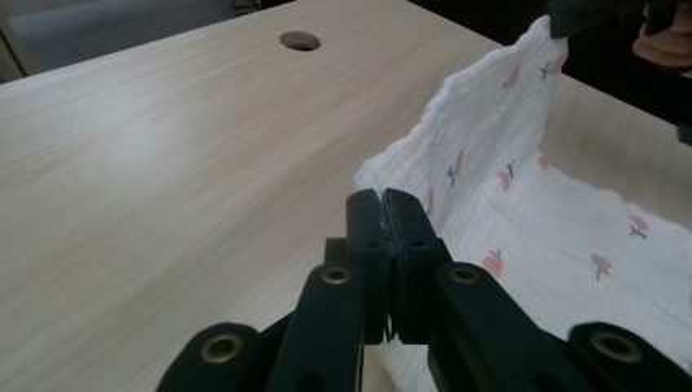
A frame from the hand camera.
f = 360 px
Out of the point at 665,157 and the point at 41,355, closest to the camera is the point at 41,355.
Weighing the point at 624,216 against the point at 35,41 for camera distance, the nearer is the point at 624,216.
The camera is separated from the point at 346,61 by 407 mm.
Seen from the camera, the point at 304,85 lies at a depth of 363 mm.
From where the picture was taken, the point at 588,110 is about 429 mm away.
